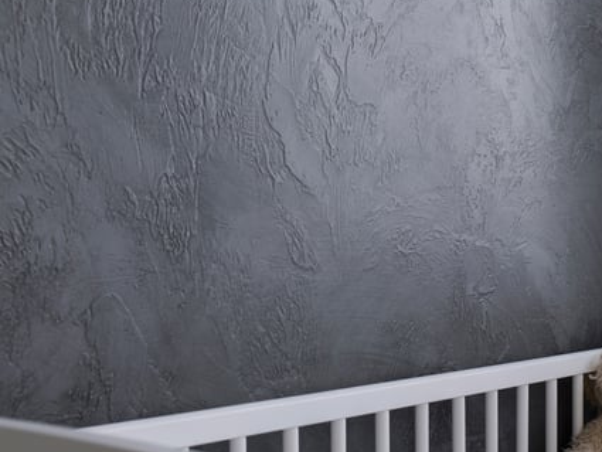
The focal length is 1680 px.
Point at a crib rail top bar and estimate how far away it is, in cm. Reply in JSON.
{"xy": [342, 403], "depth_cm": 214.8}
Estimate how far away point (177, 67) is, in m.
2.071
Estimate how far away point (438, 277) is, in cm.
243.7
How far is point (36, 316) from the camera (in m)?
1.950
